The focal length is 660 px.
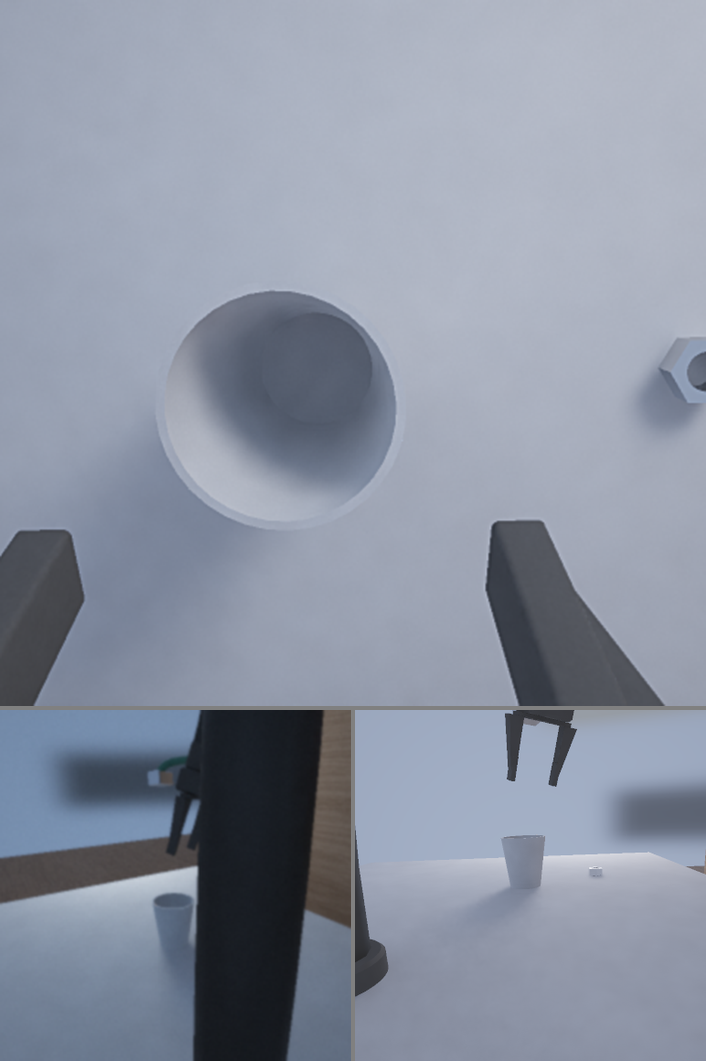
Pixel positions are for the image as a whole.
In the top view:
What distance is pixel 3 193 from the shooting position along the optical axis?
0.294 m

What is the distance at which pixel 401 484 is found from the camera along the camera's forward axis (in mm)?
295

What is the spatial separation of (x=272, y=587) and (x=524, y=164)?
220 mm

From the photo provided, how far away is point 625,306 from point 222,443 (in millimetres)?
176

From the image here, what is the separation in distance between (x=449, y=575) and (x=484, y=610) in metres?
0.023

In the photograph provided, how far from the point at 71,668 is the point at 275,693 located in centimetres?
10.0

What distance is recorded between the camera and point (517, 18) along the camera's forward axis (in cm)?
26.7

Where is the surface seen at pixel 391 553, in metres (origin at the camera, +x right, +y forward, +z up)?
(0.018, 0.299, -0.092)

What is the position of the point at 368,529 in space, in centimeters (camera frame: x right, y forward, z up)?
(0.7, 29.9, -8.1)

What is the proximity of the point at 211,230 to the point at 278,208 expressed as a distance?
0.103ft

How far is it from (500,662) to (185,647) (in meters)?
0.148

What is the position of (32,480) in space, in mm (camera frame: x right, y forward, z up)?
(-150, 309, -60)

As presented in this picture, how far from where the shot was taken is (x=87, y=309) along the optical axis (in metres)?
0.297

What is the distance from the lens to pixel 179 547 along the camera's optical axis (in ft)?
1.009

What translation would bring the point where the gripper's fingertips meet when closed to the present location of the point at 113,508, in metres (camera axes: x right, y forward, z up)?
(-0.100, 0.193, -0.036)

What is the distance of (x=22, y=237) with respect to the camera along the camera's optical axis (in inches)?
11.63

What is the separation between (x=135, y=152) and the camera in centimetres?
28.7

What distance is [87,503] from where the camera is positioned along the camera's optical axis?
309 mm

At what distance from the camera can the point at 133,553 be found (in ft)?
1.016
